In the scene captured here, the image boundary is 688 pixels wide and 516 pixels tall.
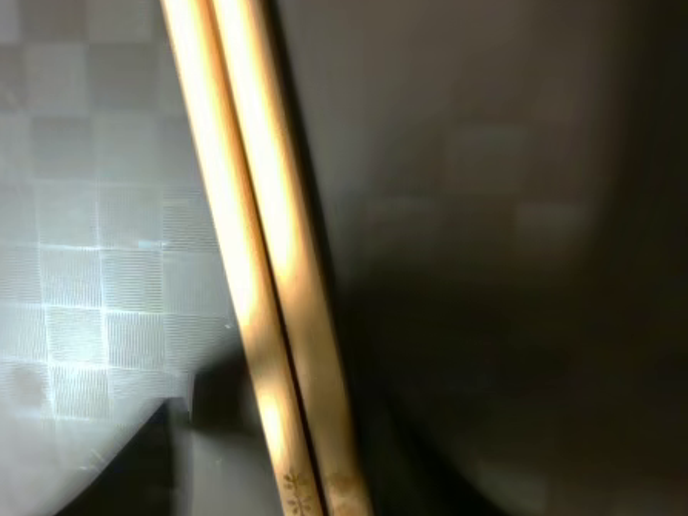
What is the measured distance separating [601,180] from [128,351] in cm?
9.2

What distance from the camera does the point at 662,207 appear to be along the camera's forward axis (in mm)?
90

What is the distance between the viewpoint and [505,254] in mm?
92

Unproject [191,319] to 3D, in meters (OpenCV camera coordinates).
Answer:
(-0.030, 0.012, 0.094)

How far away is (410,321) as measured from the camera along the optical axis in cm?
9.5

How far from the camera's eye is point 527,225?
0.297ft

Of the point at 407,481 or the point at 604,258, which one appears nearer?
the point at 407,481

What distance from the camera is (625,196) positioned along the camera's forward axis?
9.0 cm

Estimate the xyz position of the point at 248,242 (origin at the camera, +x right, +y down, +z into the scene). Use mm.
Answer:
(-17, -3, 85)

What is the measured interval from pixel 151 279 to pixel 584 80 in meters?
0.08

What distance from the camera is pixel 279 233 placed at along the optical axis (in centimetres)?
8.5

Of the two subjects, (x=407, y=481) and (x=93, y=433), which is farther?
(x=93, y=433)

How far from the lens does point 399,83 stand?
0.278ft

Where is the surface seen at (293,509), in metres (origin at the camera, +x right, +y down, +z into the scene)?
(-0.010, 0.049, 0.098)

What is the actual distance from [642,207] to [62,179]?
10.3cm

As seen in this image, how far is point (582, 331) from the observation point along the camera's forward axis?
95 millimetres

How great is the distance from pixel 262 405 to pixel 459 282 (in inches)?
1.68

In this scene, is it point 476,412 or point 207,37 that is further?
point 476,412

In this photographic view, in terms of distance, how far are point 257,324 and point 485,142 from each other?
1.97 inches

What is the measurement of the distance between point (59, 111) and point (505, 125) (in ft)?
0.26

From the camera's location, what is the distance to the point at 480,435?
0.328ft
